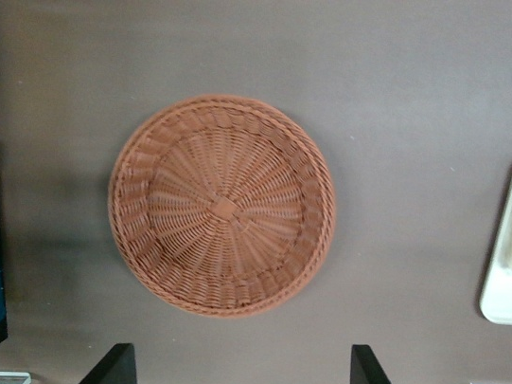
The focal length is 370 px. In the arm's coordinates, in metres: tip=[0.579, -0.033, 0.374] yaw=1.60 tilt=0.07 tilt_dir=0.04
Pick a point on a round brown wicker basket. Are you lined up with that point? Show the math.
Round brown wicker basket: at (223, 210)
Where the gripper would land: (262, 210)
Gap right in the image ≈ -0.054 m
Gap up in the image ≈ 0.000 m
Image right, in the arm's axes = (cos(yaw), sin(yaw)) = (cos(1.60), sin(1.60)) = (-0.029, 1.000)
Image up, in the arm's axes = (-sin(yaw), cos(yaw)) = (-1.000, -0.029)
Move = gap right × image right + gap up × image up = -0.054 × (-0.029, 1.000) + 0.000 × (-1.000, -0.029) = (0.002, -0.054) m
Goal = tip + move = (0.579, -0.033) + (0.002, -0.054) = (0.581, -0.087) m
Length of the move = √(0.002² + (-0.054)²) = 0.054 m
Lined up (within 0.02 m)? 0.054 ≥ 0.02, so no
